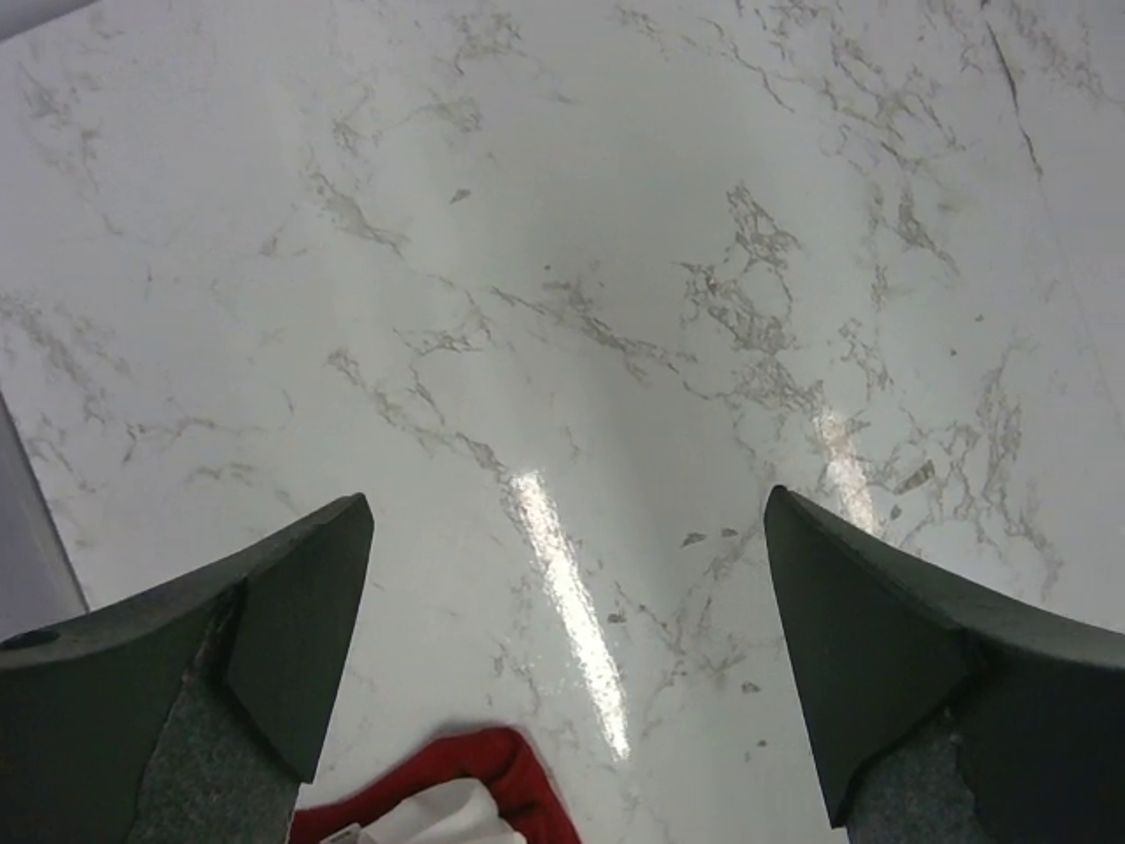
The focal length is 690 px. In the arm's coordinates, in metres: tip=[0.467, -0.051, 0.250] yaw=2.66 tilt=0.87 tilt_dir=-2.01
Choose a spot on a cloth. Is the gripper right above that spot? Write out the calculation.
Cloth: at (498, 756)
Going straight down, the gripper lands at: (593, 454)
Error right in the image ≈ -0.054 m
Error up in the image ≈ -0.169 m
Image right, in the arm's axes = (cos(yaw), sin(yaw)) = (cos(2.66), sin(2.66)) = (-0.886, 0.463)
Image up, in the arm's axes = (-sin(yaw), cos(yaw)) = (-0.463, -0.886)
Move = error right × image right + error up × image up = -0.054 × (-0.886, 0.463) + (-0.169) × (-0.463, -0.886) = (0.126, 0.125) m
Target = tip + move = (0.467, -0.051) + (0.126, 0.125) = (0.593, 0.074) m
Distance to move = √(0.126² + 0.125²) = 0.177 m
Lined up (within 0.02 m)? 0.177 ≥ 0.02, so no
